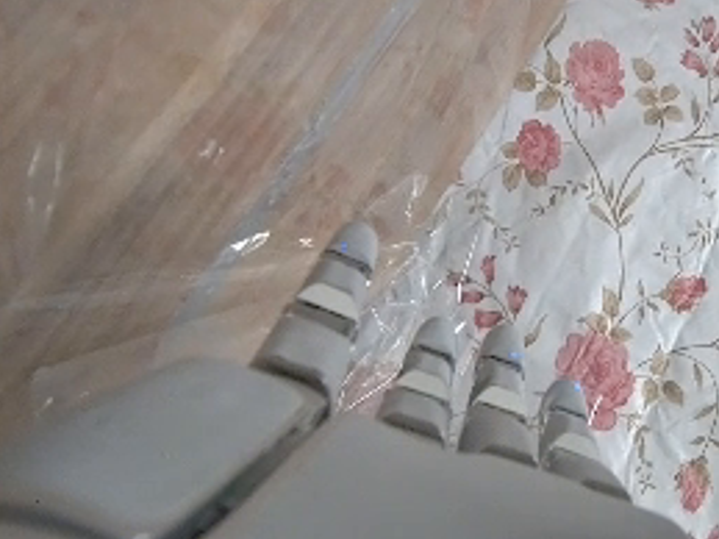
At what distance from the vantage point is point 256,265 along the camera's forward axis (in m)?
0.33

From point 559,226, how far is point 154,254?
1.324 ft

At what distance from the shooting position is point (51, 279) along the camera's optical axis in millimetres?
217

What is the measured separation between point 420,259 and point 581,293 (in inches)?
5.98

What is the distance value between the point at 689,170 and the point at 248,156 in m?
0.46

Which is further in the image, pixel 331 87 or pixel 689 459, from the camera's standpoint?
pixel 689 459

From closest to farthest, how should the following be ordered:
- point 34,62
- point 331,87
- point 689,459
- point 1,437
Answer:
1. point 34,62
2. point 1,437
3. point 331,87
4. point 689,459

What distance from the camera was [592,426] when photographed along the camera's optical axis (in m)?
0.53

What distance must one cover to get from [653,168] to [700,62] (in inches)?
4.39

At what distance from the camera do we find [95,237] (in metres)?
0.22

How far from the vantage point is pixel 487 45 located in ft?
1.45

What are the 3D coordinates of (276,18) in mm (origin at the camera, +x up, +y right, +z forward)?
(78, -24, 236)

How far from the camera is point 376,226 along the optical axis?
446 millimetres

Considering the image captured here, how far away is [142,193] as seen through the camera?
22.9cm

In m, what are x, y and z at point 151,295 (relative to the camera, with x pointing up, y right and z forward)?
(-0.010, -0.070, 0.263)

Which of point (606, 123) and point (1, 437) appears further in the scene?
point (606, 123)

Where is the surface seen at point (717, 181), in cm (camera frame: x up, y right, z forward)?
(8.5, 34.8, 54.5)

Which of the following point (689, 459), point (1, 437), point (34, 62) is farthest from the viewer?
point (689, 459)

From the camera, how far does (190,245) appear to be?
0.27 m

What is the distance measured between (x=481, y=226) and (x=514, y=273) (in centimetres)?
5.2

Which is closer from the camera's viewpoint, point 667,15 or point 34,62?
point 34,62

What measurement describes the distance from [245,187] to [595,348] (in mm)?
377

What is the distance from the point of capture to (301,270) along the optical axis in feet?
1.23
